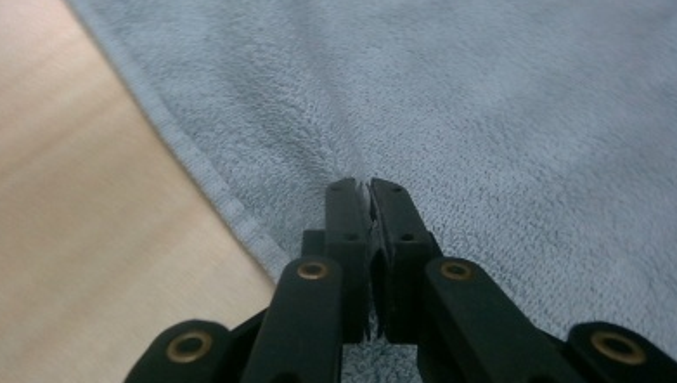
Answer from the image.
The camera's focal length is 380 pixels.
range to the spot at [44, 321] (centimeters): 9.8
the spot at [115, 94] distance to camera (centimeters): 13.4
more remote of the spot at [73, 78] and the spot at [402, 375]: spot at [73, 78]
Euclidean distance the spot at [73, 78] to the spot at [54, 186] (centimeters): 4.5
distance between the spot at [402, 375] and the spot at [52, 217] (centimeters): 11.0
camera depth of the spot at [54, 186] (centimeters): 11.4
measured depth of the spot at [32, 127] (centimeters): 12.0
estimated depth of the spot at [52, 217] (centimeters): 11.0
